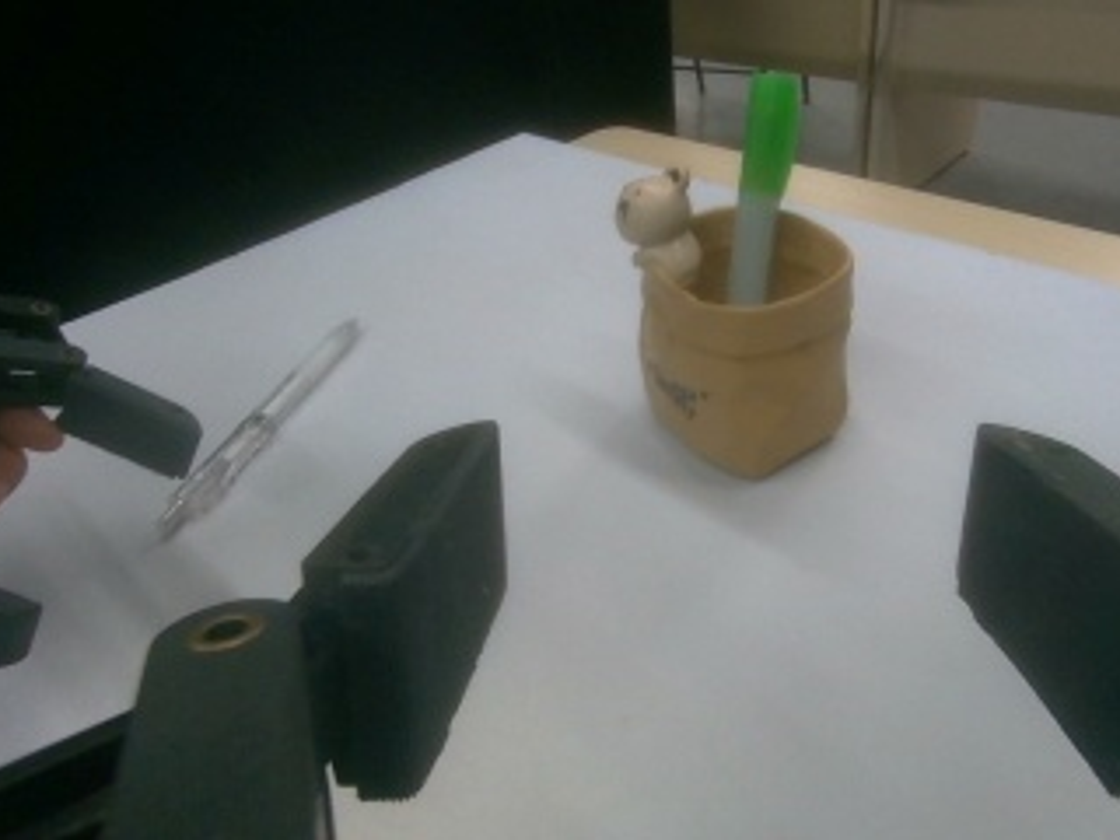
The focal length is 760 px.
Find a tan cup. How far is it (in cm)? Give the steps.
Position in the image: (740, 362)
Opposite edges: (643, 339), (845, 349)
Apparent span = sqrt((845 - 643)**2 + (349 - 339)**2) = 202 px
Actual span ~ 7.4 cm
Distance = focal length * actual span / apparent span = 760 * 7.4 / 202 = 27.8 cm
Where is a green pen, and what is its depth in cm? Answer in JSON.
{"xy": [771, 141], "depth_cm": 25.9}
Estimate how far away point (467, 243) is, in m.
0.471
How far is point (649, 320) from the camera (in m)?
0.280
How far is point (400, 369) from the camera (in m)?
0.372
